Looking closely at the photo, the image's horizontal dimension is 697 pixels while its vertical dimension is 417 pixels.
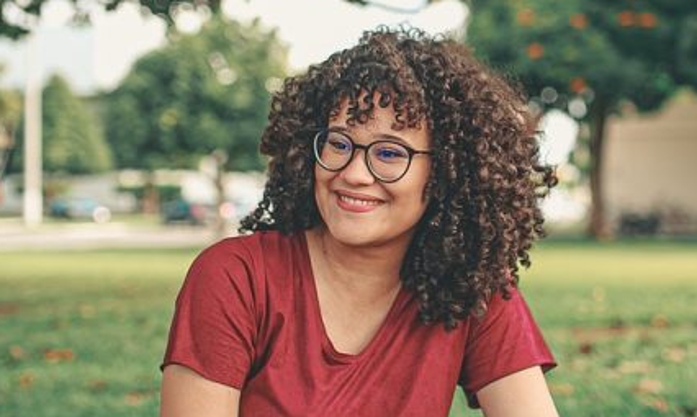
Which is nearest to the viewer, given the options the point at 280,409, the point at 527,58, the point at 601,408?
the point at 280,409

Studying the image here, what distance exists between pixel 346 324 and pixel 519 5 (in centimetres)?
2657

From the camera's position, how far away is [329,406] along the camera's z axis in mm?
2594

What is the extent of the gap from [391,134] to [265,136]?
1.21 feet

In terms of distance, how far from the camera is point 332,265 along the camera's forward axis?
2760 millimetres

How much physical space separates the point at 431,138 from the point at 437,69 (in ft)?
0.51

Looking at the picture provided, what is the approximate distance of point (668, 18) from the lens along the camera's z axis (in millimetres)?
28878

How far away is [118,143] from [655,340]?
4669cm

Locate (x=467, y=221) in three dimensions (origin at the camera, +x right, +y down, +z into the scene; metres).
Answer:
(0.27, 0.03, 2.73)

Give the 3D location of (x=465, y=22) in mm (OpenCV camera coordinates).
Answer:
(2861, -4550, 29534)

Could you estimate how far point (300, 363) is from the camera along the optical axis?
2.62 meters

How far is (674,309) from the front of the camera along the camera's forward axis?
1119cm

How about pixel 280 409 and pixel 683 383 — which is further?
pixel 683 383

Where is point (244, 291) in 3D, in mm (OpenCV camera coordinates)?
(-215, 175, 2583)

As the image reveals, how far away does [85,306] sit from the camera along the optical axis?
1285 cm

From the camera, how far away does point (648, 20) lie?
601 inches

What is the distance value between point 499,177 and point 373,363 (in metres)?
0.51

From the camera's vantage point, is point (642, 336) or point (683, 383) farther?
point (642, 336)

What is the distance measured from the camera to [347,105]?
2.68 m

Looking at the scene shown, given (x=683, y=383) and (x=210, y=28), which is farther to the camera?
(x=210, y=28)

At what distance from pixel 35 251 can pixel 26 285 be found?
1181 cm

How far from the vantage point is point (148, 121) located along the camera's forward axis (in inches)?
2047

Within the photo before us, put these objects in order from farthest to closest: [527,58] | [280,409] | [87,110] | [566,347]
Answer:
[87,110]
[527,58]
[566,347]
[280,409]
